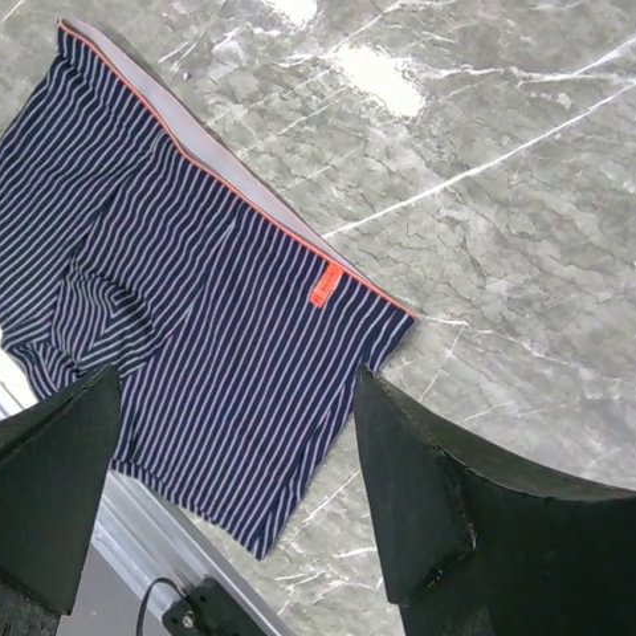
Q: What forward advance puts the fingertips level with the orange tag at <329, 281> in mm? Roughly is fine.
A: 154
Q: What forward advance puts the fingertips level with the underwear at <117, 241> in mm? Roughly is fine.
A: 212
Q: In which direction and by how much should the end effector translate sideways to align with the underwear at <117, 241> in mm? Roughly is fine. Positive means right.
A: -99
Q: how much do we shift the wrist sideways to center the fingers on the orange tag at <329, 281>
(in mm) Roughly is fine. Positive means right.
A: 54
